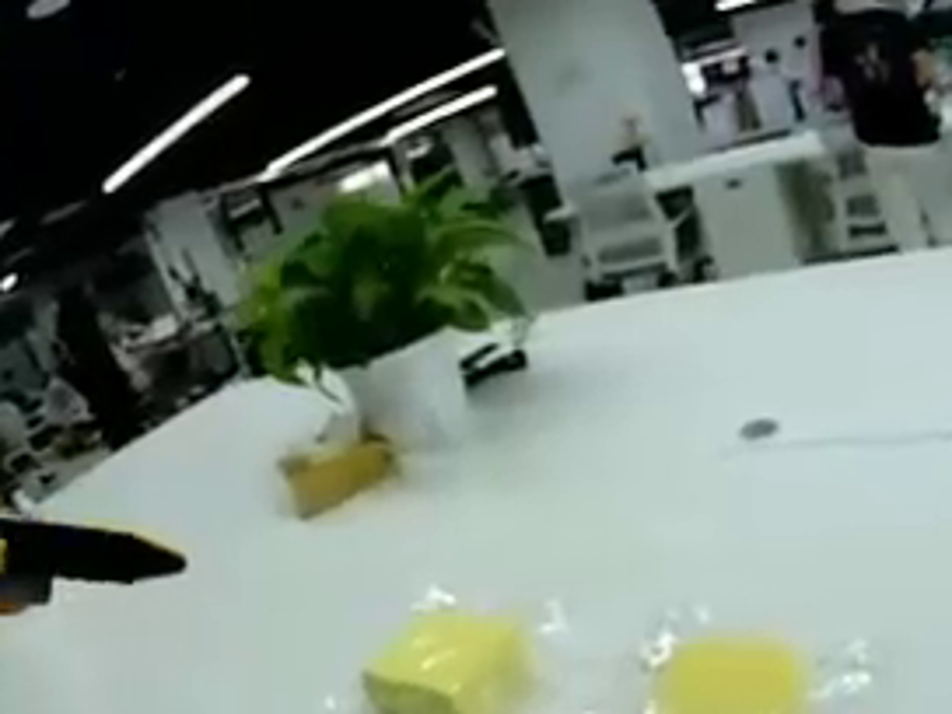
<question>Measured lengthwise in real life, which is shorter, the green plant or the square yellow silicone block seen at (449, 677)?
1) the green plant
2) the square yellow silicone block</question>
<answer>2)</answer>
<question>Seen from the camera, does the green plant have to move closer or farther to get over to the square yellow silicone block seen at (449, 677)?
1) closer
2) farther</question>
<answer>1)</answer>
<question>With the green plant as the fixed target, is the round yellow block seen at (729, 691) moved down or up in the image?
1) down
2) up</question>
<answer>2)</answer>
